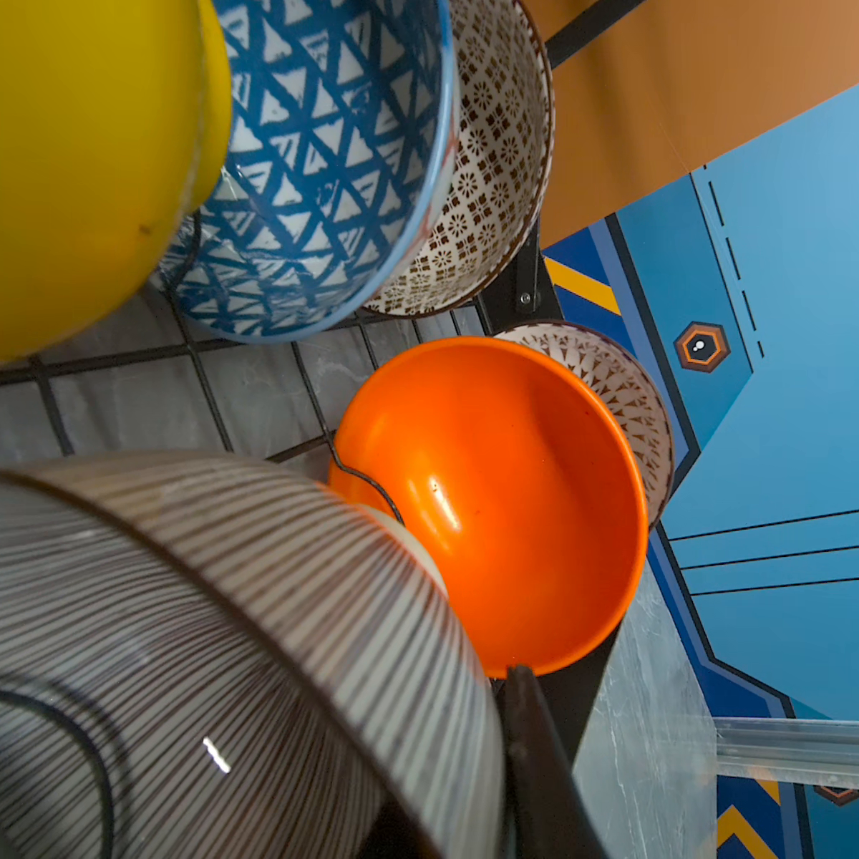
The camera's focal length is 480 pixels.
Input: Does the yellow bowl @ <28, 127> lie left or right of the jaws?
Output: That's left.
Input: What is the current distance between the fingertips and the black-patterned white bowl @ <490, 210>?
Output: About 15.3 centimeters straight-line.
Input: distance left right from fingers to the orange bowl @ <490, 442>?
Output: 0.2 centimeters to the left to line up with the orange bowl @ <490, 442>.
Input: on the wrist cam picture how far up or down is the yellow bowl @ <28, 127> from where the fingers aim
Output: Target offset 9.2 centimeters up.
Input: I need the approach-axis distance from the fingertips to the orange bowl @ <490, 442>.
Output: Something like 10.0 centimeters.
